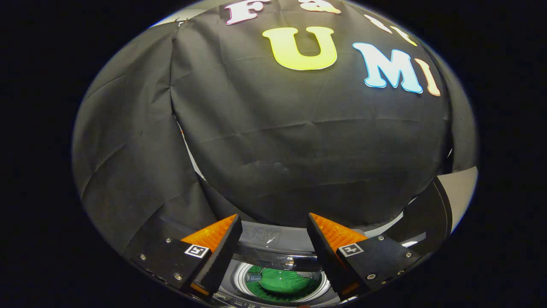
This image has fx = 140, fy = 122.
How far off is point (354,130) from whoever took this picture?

~21 in

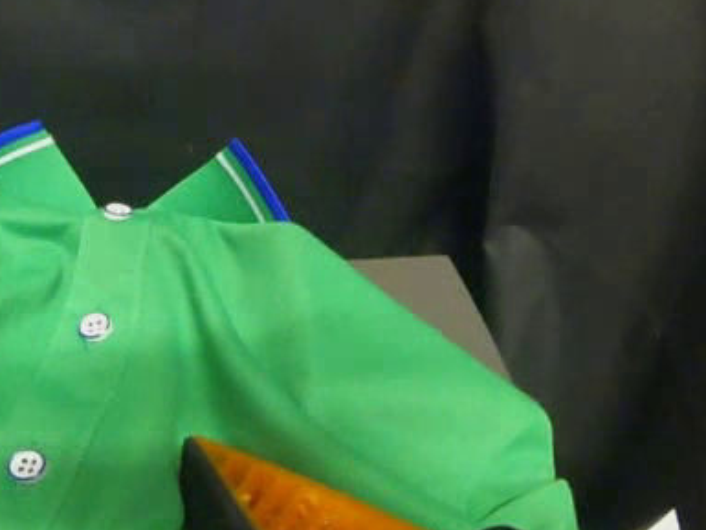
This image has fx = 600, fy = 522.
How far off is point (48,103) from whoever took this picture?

~25 in

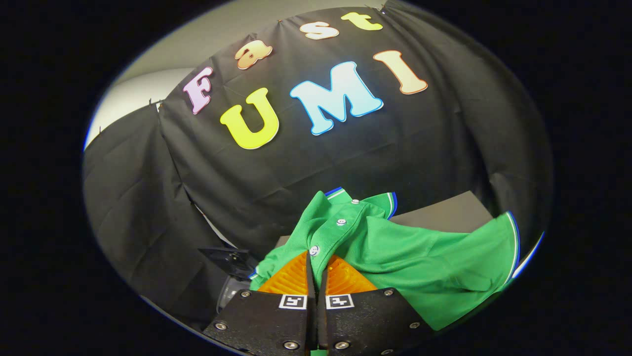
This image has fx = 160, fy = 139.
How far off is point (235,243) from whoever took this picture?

~36 in

